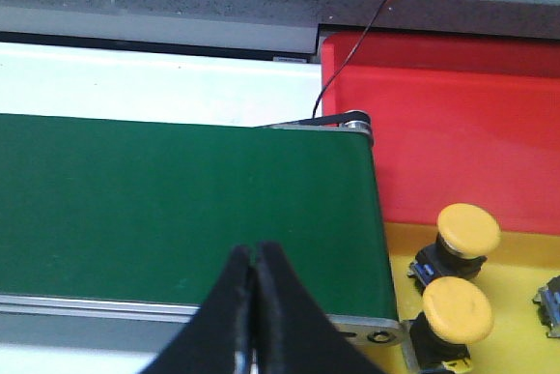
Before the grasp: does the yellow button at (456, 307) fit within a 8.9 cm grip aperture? Yes.
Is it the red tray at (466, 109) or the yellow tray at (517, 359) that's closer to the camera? The yellow tray.
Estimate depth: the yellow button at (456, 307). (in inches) About 10.4 in.
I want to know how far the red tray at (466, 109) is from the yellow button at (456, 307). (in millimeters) About 280 mm.
